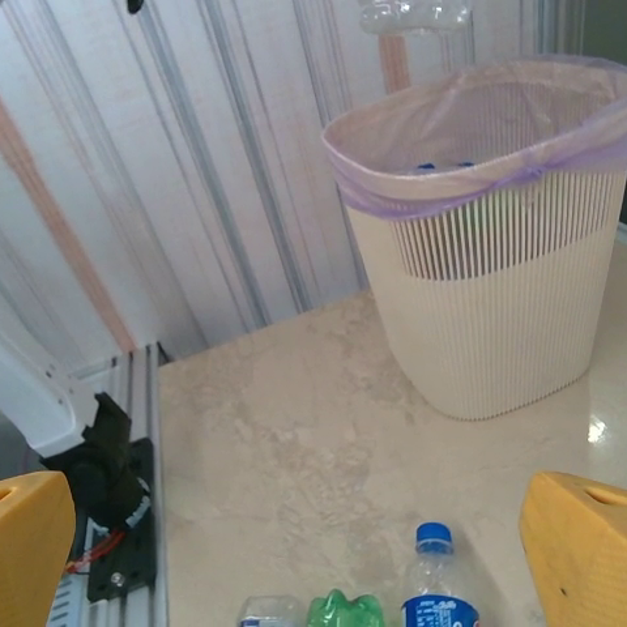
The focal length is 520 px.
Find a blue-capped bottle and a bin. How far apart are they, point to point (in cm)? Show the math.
Blue-capped bottle: at (438, 600), depth ≈ 37.8 cm
Bin: at (504, 260), depth ≈ 43.1 cm
Difference across the image ≈ 26.6 cm
Depth difference = 43.1 − 37.8 = 5.3 cm
Straight-line distance = √(difference across the image² + depth difference²) = √(26.6² + 5.3²) = 27.1 cm
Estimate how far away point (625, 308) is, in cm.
63.5
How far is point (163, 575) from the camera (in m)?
0.516
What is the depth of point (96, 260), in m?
0.769
